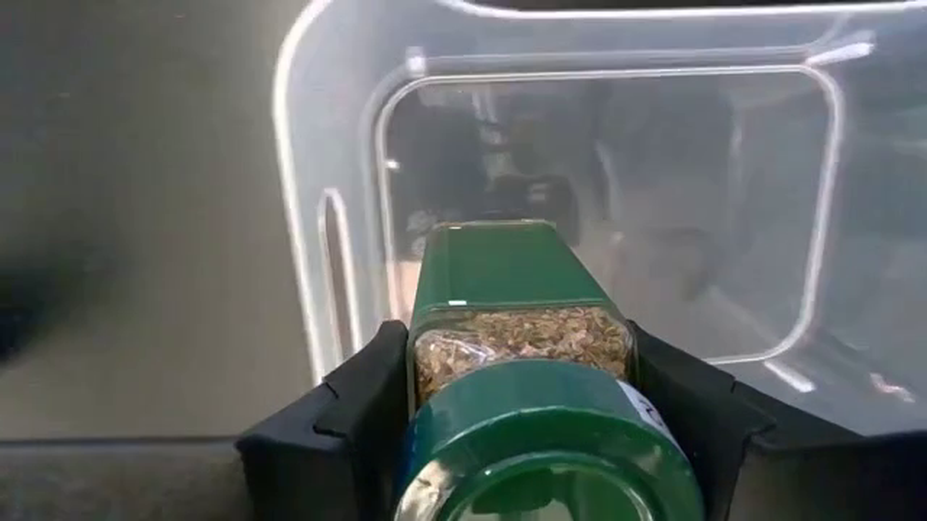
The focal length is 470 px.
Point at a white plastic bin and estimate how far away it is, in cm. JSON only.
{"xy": [706, 132], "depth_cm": 18.0}
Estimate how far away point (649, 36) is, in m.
0.167
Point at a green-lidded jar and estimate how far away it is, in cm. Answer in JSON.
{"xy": [539, 440], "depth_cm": 6.1}
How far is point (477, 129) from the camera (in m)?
0.170
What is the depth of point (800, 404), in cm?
21.2
